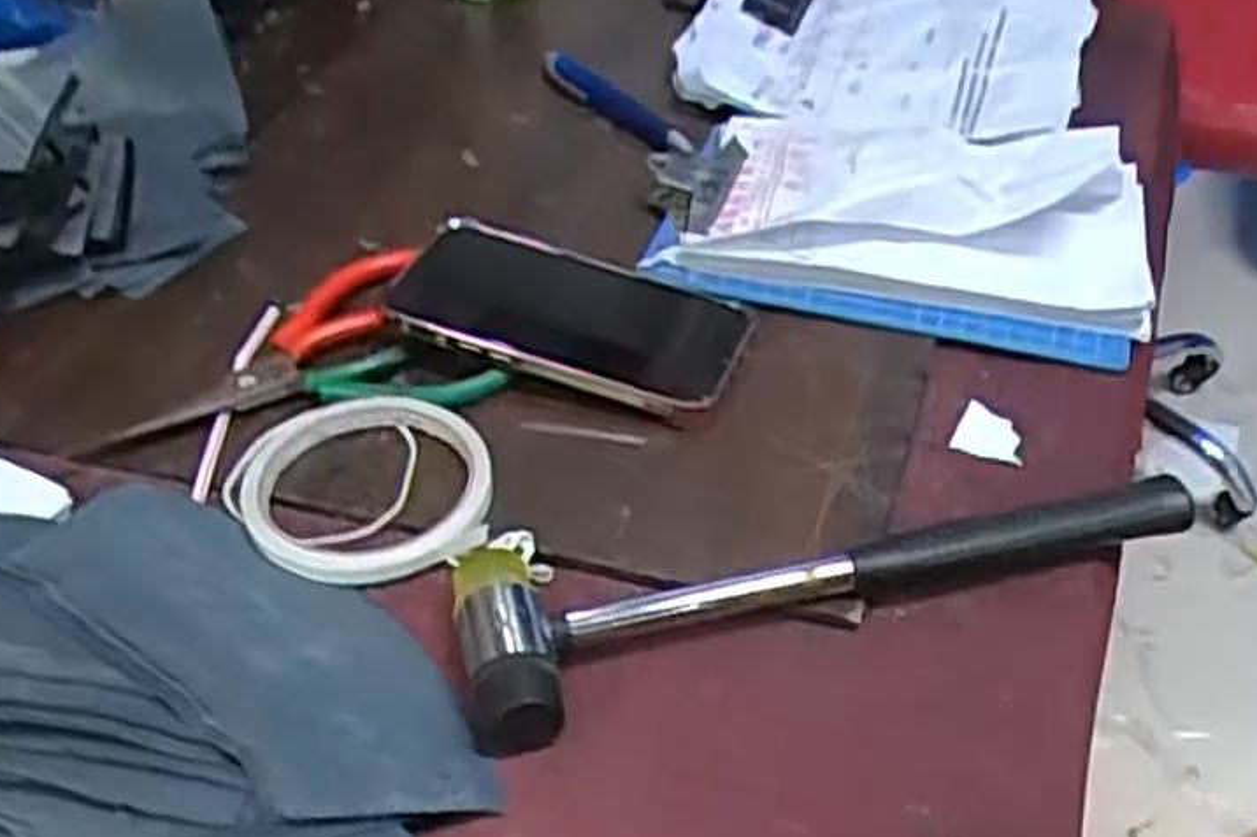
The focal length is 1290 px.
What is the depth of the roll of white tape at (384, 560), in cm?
49.4
